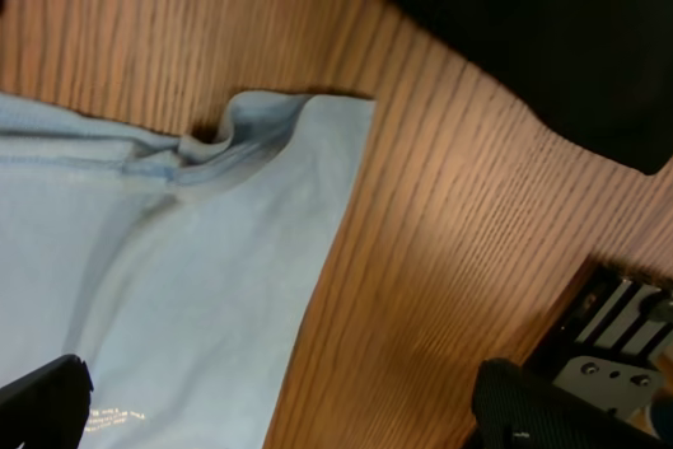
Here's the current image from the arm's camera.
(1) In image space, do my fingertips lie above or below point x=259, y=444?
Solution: above
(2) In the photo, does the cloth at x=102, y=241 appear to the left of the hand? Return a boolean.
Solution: true
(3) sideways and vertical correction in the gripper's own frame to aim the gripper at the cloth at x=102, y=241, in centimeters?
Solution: left: 10.8 / down: 3.9
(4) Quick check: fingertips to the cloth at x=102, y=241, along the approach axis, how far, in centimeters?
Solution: 14.9
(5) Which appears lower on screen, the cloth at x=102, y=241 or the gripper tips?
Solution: the gripper tips
